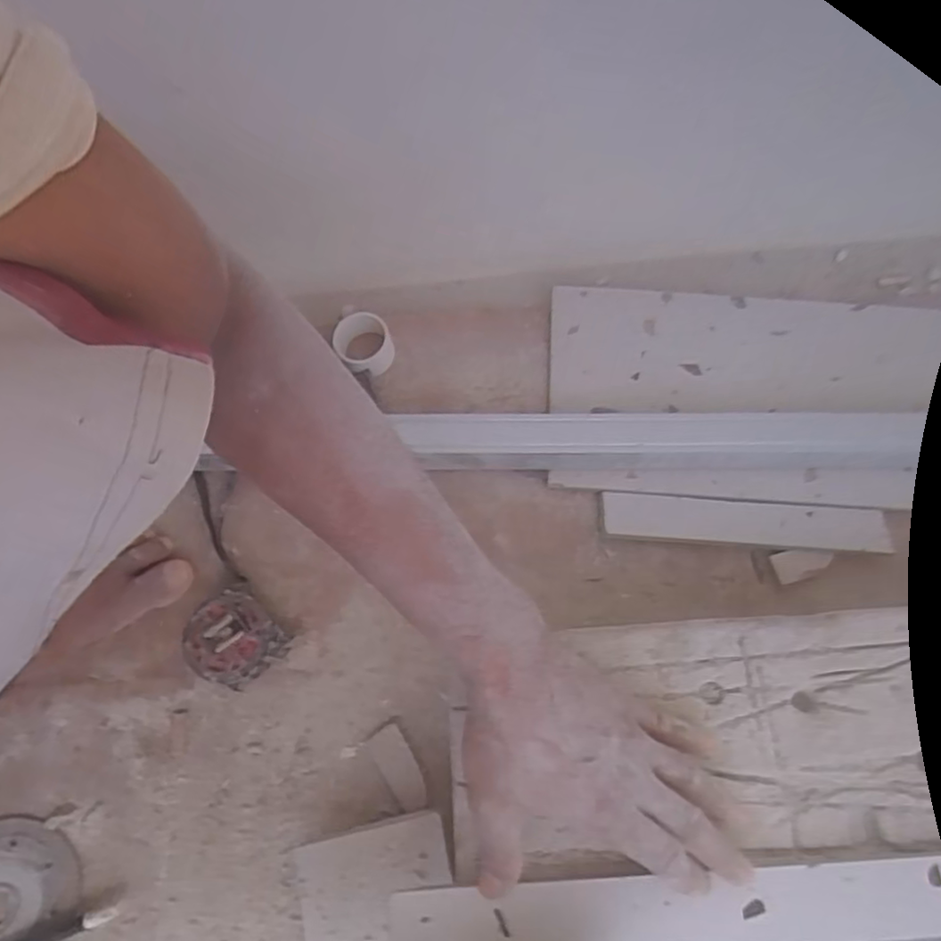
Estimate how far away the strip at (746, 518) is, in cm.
52.0
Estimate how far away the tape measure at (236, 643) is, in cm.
46.4
